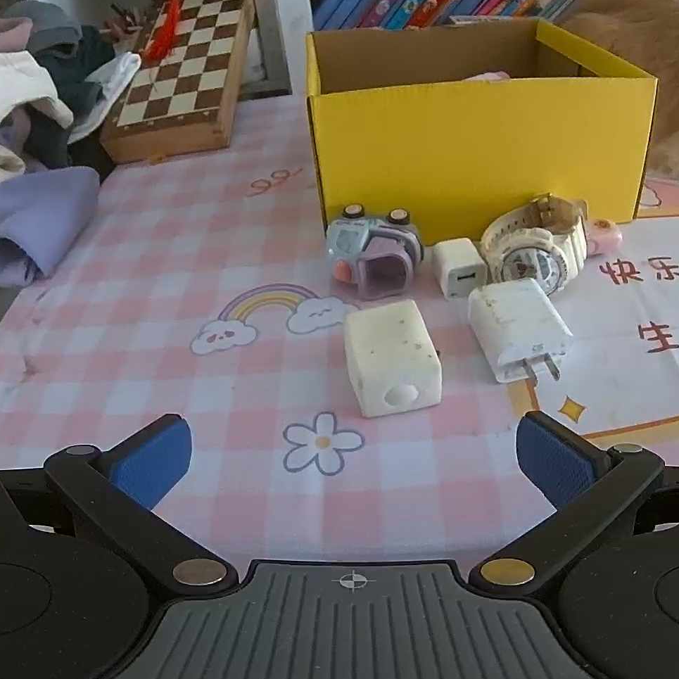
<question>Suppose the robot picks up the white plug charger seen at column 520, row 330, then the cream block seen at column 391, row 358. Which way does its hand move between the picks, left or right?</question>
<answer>left</answer>
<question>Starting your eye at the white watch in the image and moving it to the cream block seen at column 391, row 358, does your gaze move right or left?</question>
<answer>left</answer>
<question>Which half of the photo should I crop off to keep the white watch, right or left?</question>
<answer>left</answer>
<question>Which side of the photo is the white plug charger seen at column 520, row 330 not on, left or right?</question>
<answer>left</answer>
